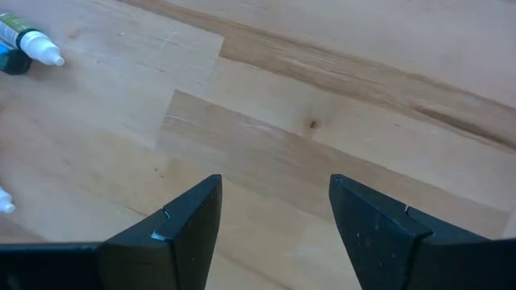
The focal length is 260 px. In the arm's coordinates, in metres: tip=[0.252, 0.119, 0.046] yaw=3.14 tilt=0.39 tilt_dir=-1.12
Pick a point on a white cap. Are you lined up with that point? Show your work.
White cap: at (38, 47)
Spot straight below the gripper: (290, 172)
Offset right in the picture ≈ -0.166 m
Offset up in the picture ≈ 0.083 m
Picture right, in the arm's axes = (cos(yaw), sin(yaw)) = (cos(3.14), sin(3.14)) = (-1.000, 0.002)
Picture up, in the arm's axes = (-sin(yaw), cos(yaw)) = (-0.002, -1.000)
Move = offset right * picture right + offset up * picture up = -0.166 * (-1.000, 0.002) + 0.083 * (-0.002, -1.000) = (0.166, -0.083) m
Target = tip + move = (0.252, 0.119) + (0.166, -0.083) = (0.418, 0.036) m
Distance to move = sqrt(0.166^2 + (-0.083)^2) = 0.186 m
Lined up (within 0.02 m)? 0.186 >= 0.02, so no
